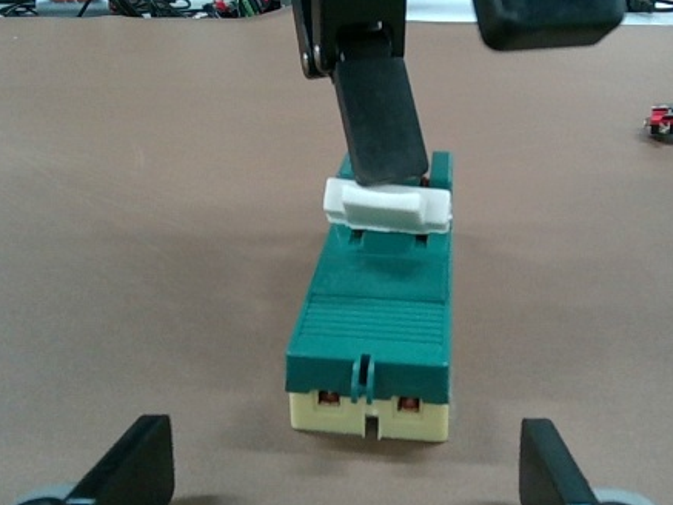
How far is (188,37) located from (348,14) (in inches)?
19.85

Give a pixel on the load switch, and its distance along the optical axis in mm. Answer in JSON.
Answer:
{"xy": [371, 311], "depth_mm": 170}

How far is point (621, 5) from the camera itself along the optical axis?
0.120m

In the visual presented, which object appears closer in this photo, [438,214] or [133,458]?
[133,458]

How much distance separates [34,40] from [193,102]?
308 millimetres

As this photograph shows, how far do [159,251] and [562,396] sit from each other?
171 millimetres

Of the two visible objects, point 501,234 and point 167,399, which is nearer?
point 167,399

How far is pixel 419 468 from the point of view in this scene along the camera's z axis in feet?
0.518

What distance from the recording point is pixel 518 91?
44.8 centimetres

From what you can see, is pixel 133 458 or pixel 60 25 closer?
pixel 133 458

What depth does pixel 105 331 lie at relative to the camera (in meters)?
0.214

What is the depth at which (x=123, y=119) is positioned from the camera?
411 millimetres

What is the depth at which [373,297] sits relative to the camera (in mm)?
175

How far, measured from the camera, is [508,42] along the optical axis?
0.118m

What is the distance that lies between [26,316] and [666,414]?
215 millimetres

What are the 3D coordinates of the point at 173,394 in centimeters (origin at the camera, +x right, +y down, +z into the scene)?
(-4.9, 4.3, 18.6)

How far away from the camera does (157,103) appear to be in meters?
0.436

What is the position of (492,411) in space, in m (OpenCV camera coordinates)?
(0.046, 0.047, 0.173)
